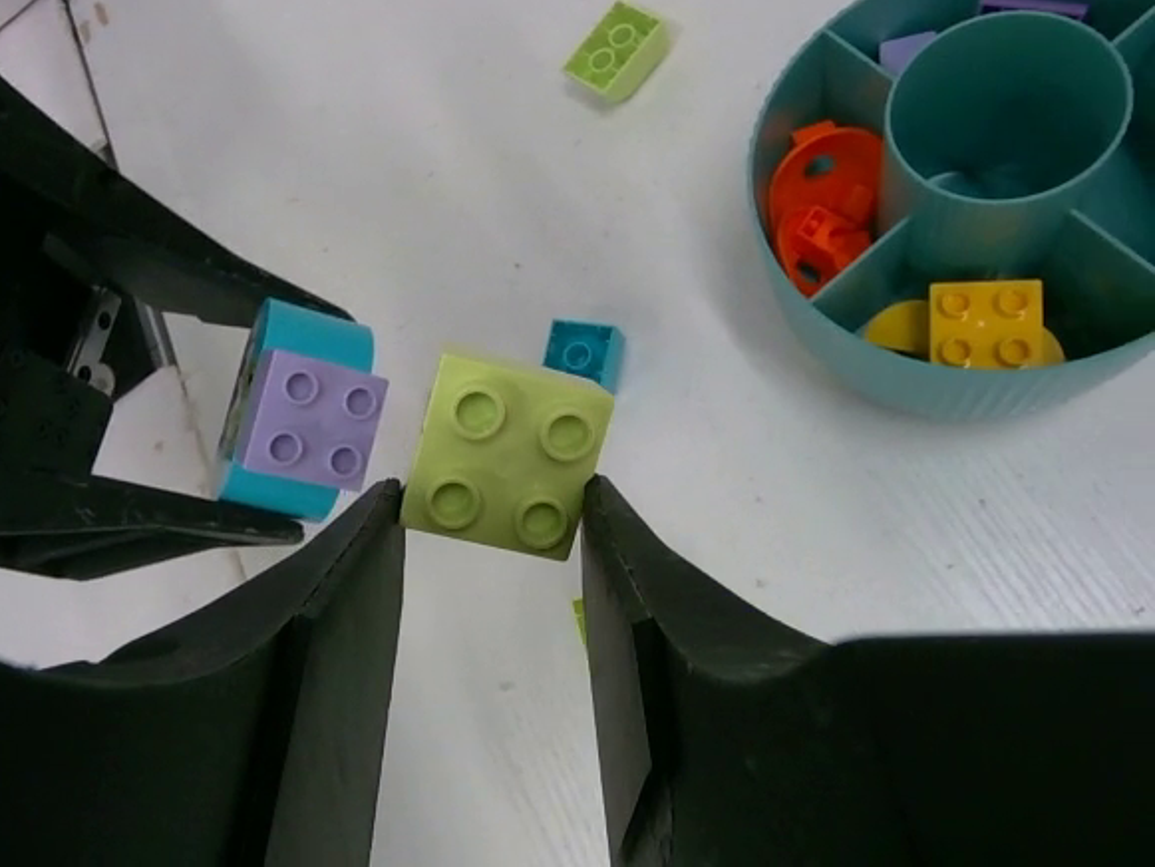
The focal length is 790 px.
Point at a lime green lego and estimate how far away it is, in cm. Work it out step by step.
Pixel: (511, 430)
Edge pixels: (483, 544), (531, 367)
Apparent span = sqrt((531 - 483)^2 + (544 - 367)^2) = 183 px
Real span: about 3.2 cm
Distance = focal length * real span / apparent span = 790 * 3.2 / 183 = 13.8 cm
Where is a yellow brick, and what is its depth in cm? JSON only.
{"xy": [989, 321], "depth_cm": 24.6}
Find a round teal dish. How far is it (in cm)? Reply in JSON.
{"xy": [1016, 126], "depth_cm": 26.4}
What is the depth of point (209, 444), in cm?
45.9
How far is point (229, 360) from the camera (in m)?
0.470
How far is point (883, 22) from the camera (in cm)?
28.7
